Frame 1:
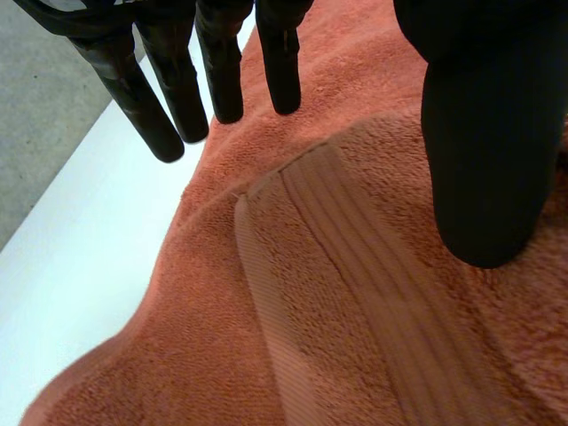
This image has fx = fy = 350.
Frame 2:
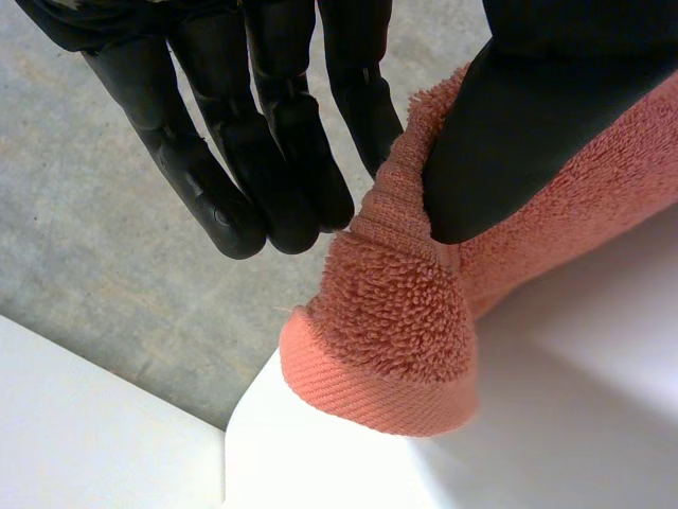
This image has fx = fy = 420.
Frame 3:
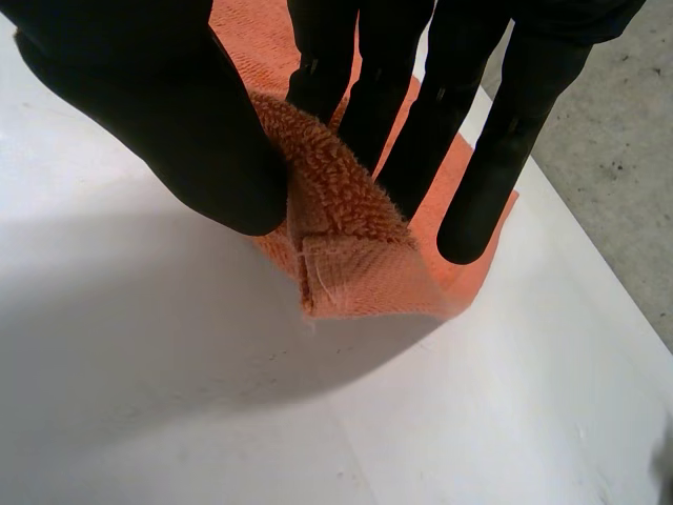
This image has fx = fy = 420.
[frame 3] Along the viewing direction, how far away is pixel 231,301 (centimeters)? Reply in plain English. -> Measured from the camera, pixel 231,301 is 15.5 cm away.
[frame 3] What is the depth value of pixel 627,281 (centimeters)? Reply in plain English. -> As far as I can tell, pixel 627,281 is 54.8 cm from the camera.
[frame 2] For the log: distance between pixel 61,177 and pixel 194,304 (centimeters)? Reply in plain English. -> The vector from pixel 61,177 to pixel 194,304 has a length of 22.3 cm.
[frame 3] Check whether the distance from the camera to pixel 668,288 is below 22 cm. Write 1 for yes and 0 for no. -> 0
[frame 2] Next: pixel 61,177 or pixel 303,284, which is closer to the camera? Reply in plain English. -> Of pixel 61,177 and pixel 303,284, the lower depth value goes to pixel 61,177.
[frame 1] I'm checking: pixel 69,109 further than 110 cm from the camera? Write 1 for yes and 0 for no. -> 0
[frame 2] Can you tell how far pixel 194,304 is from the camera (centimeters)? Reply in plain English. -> Pixel 194,304 lies at roughly 57.0 cm from the camera.
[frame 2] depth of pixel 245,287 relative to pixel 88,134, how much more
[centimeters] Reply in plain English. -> The difference in camera distance, pixel 245,287 minus pixel 88,134, is 8.9 cm.
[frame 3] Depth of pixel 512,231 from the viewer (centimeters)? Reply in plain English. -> Pixel 512,231 is at a depth of 38.4 cm.
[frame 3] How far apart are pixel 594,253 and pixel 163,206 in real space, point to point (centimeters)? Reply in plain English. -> A string stretched from pixel 594,253 to pixel 163,206 would measure 56.3 cm.
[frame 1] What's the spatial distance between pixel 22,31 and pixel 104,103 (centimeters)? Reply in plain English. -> The distance from pixel 22,31 to pixel 104,103 is 12.2 cm.
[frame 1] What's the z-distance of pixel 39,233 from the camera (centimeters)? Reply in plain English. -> Measured from the camera, pixel 39,233 is 42.5 cm away.
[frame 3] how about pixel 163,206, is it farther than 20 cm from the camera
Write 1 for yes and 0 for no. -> 0
